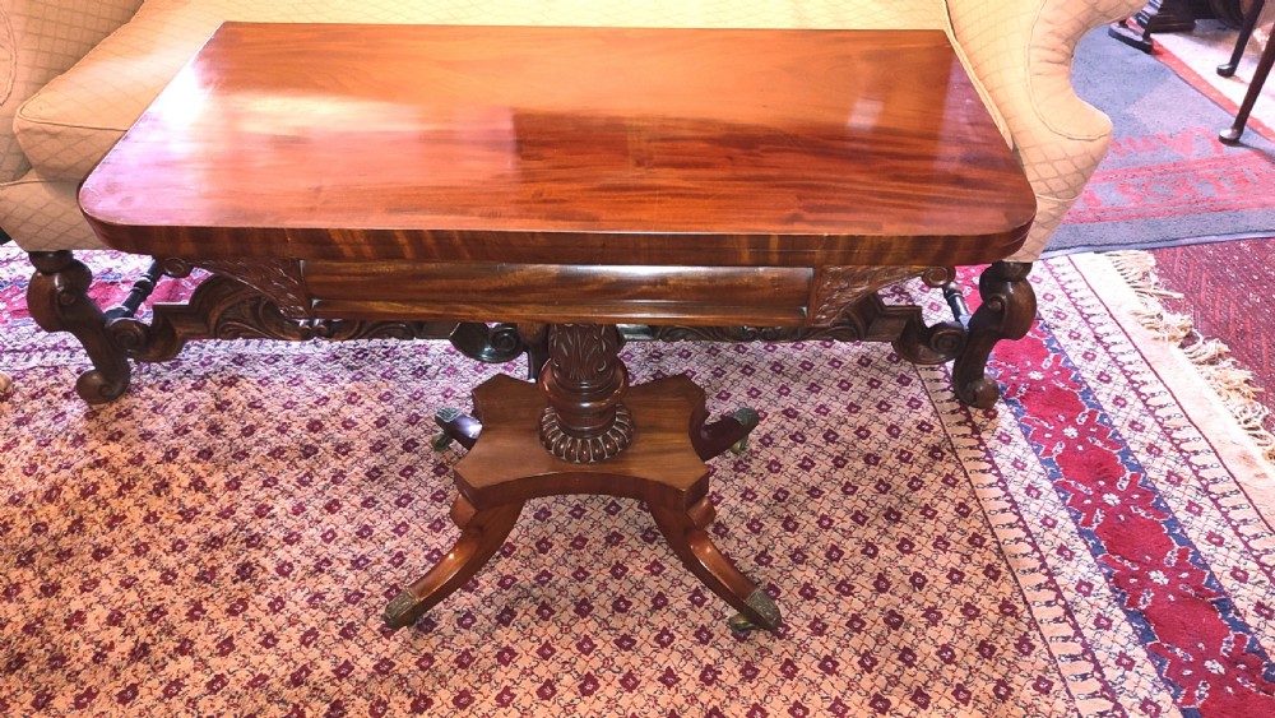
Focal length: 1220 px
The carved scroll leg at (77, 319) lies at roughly 5.7 ft from the camera.
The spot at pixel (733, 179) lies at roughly 3.9 ft from the camera.
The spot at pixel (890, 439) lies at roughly 5.7 ft from the camera.
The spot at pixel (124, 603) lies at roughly 5.0 ft from the camera.
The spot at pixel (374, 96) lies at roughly 4.3 ft from the camera.
